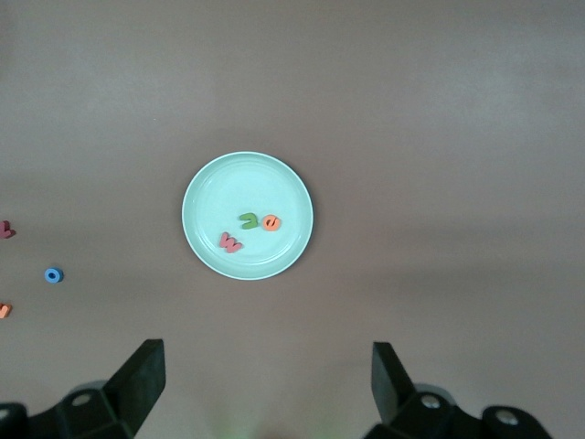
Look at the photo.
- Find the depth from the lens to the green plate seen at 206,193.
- 21.3 inches.
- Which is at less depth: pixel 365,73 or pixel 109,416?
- Pixel 109,416.
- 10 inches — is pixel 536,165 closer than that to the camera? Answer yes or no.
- No.
